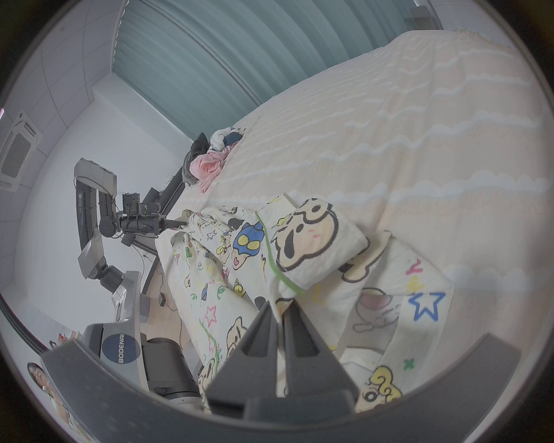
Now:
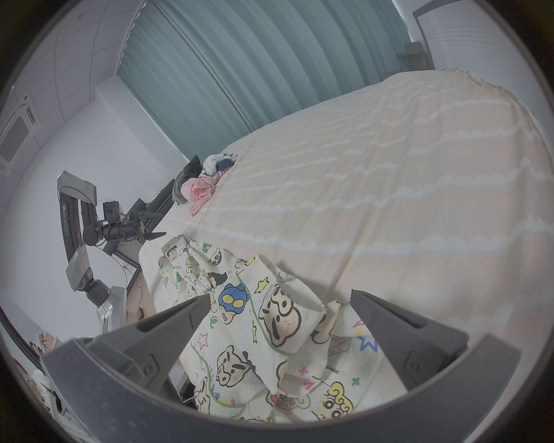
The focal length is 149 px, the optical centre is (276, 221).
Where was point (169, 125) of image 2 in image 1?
[173, 111]
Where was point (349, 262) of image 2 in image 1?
[387, 208]
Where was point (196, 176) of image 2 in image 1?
[204, 152]
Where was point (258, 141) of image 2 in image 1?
[266, 112]
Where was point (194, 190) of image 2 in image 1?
[202, 166]
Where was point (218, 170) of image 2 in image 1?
[226, 145]
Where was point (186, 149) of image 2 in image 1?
[193, 134]
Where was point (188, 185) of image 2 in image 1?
[196, 162]
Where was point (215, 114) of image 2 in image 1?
[219, 94]
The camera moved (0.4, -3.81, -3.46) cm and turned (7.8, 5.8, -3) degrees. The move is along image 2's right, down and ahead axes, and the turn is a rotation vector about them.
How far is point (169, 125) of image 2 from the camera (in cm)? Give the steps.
Match in image 1: (173, 111)
Lens distortion: too large to triangulate
Depth ~ 182.9 cm
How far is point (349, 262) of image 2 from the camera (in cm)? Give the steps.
Match in image 1: (387, 208)
Lens distortion: too large to triangulate
Depth ~ 16.2 cm
